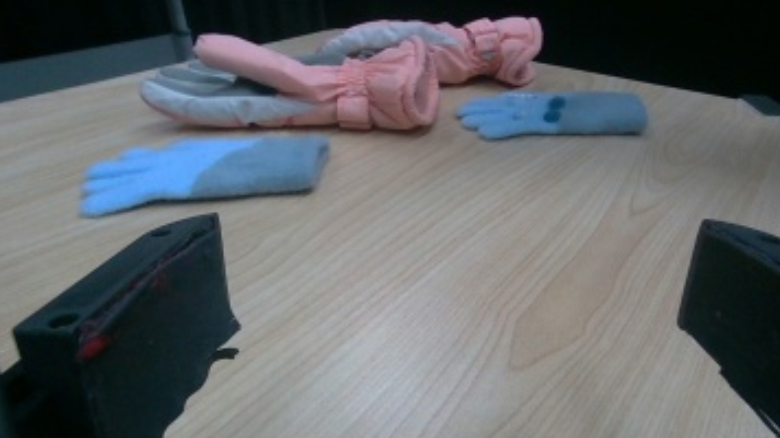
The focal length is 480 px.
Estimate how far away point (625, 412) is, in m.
0.150
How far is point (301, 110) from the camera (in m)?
0.331
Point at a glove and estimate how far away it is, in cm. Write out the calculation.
Pixel: (204, 169)
Edge pixels: (85, 184), (326, 156)
Size in the image = √((326 − 85)² + (184 − 156)²) = 243 px
Actual size ≈ 13.8 cm
Distance = focal length × actual size / size in the image = 480 × 13.8 / 243 = 27.3 cm
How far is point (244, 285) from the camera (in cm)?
20.1
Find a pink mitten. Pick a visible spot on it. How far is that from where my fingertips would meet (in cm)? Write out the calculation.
Where the fingertips would meet: at (450, 251), depth ≈ 11.4 cm
Pink mitten: at (375, 93), depth ≈ 31.8 cm
Forward = object depth − fingertip depth = 31.8 − 11.4 = 20.4 cm
Right of the fingertips ≈ -3.2 cm
Down from the fingertips ≈ -9.2 cm
Total distance = √(forward² + right² + down²) = √(20.4² + (-3.2)² + (-9.2)²) = 22.6 cm
